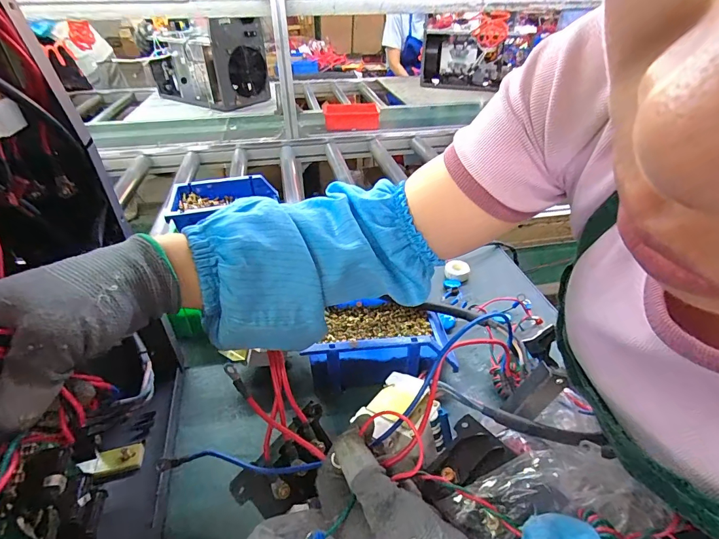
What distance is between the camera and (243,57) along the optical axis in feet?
4.901

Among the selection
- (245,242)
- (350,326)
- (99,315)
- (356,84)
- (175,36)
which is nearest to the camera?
(99,315)

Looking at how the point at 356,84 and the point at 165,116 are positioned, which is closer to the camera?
the point at 165,116

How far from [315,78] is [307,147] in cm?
100.6

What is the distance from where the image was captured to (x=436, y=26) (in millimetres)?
1785

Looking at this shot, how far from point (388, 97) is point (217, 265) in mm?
1865

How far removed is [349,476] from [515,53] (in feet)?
7.006

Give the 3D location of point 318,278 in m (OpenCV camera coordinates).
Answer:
(-0.031, 0.007, 0.285)

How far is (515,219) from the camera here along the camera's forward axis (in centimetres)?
29.3

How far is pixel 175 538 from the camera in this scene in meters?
0.336

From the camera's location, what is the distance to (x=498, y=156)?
0.279 meters

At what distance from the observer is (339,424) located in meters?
0.427

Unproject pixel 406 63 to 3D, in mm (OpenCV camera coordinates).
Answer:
(290, -1272, 2347)

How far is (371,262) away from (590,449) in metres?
0.258

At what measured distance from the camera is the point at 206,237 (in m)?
0.265

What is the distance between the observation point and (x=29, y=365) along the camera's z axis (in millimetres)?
183

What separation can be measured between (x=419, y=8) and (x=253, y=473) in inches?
50.97

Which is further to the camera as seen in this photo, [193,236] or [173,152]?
[173,152]

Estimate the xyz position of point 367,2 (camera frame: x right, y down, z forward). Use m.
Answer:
(0.023, -0.800, 1.137)

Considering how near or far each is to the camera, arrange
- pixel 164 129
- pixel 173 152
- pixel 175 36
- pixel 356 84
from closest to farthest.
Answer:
1. pixel 173 152
2. pixel 164 129
3. pixel 175 36
4. pixel 356 84

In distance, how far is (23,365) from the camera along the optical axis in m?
0.182

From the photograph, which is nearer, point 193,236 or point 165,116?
point 193,236

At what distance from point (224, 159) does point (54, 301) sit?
3.767ft
